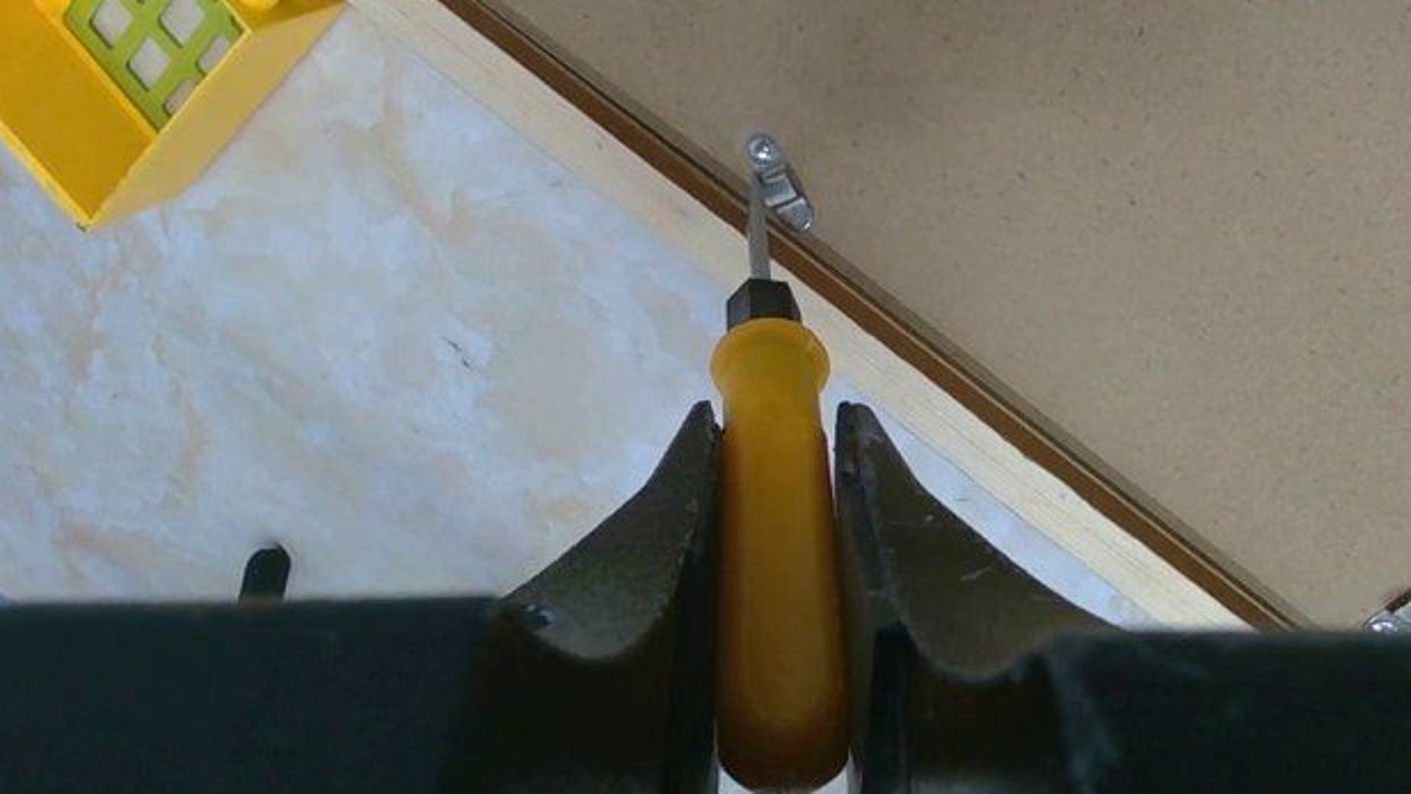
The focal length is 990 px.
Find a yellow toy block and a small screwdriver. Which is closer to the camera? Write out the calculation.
Yellow toy block: at (1, 14), depth ≈ 25.2 cm
Small screwdriver: at (776, 554), depth ≈ 11.3 cm
Comparison: 11.3 < 25.2
Closer: small screwdriver
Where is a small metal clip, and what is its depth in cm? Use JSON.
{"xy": [780, 179], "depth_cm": 21.8}
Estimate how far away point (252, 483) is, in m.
0.352
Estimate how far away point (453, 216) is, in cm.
26.3
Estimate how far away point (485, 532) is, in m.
0.321
